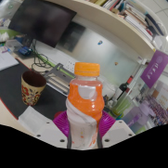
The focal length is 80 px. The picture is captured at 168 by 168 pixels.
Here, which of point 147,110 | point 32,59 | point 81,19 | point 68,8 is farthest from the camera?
point 32,59

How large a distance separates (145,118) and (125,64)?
0.463 metres

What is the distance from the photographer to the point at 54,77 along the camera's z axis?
0.498 metres

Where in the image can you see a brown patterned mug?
(32,86)

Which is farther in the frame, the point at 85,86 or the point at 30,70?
the point at 30,70

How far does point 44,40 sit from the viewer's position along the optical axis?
473 mm

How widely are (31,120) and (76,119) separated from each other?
201 millimetres

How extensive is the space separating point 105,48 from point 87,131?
58.0cm

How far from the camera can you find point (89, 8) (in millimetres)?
283

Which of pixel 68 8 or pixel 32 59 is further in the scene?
pixel 32 59

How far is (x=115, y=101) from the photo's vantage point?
1.663ft

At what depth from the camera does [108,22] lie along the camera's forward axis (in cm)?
34.5

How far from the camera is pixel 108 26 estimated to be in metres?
0.397

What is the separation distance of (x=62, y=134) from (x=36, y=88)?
168 millimetres

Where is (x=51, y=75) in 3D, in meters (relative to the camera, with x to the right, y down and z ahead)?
(-0.210, -0.051, 0.493)

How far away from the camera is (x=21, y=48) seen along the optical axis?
43.9cm

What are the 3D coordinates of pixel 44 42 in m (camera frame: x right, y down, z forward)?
(-0.284, -0.296, 0.480)

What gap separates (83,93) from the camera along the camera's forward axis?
3.54 inches
